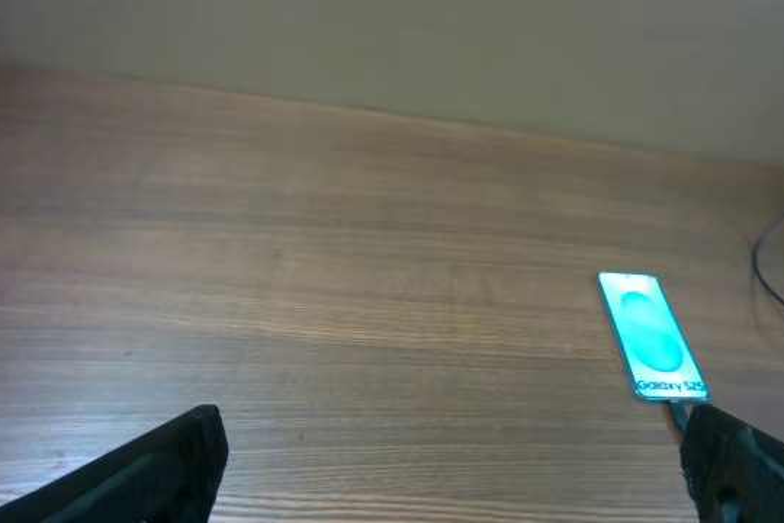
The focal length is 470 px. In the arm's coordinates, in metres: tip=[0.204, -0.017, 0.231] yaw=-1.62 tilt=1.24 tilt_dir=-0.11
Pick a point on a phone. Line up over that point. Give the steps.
Phone: pixel (662, 365)
Going straight down, the gripper lands: below the picture
Offset right in the picture ≈ 0.234 m
Offset up in the picture ≈ 0.192 m
Picture right, in the arm's axes = (cos(yaw), sin(yaw)) = (cos(-1.62), sin(-1.62)) = (-0.049, -0.999)
Picture up, in the arm's axes = (-sin(yaw), cos(yaw)) = (0.999, -0.049)
Move = offset right × picture right + offset up × picture up = 0.234 × (-0.049, -0.999) + 0.192 × (0.999, -0.049) = (0.180, -0.243) m
Target = tip + move = (0.204, -0.017) + (0.180, -0.243) = (0.384, -0.260) m
Length of the move = √(0.180² + (-0.243)²) = 0.302 m
Already lined up (within 0.02 m)? 0.302 ≥ 0.02, so no
